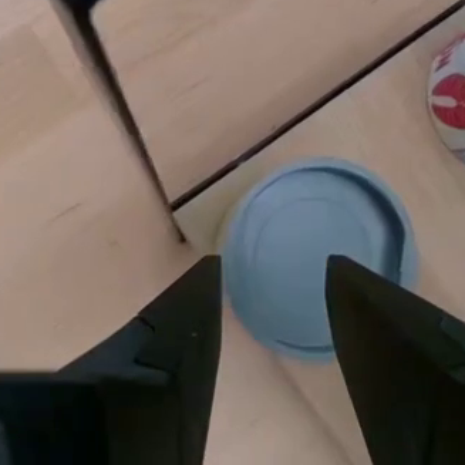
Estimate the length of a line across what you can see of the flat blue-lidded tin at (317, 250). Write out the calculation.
Real size ≈ 6.0 cm
Endpoints: (239, 318), (388, 189)
Size in the image = √((388 − 239)² + (318 − 189)²) = 197 px
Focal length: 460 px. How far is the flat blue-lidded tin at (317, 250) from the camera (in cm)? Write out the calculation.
Distance from the camera = focal length × real size / size in the image = 460 × 6.0 / 197 = 14.0 cm
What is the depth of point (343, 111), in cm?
17.8
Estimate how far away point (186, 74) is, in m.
0.213
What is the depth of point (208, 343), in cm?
8.9
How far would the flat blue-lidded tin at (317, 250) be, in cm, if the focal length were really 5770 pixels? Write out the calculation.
Distance from the camera = focal length × real size / size in the image = 5770 × 6.0 / 197 = 175.7 cm
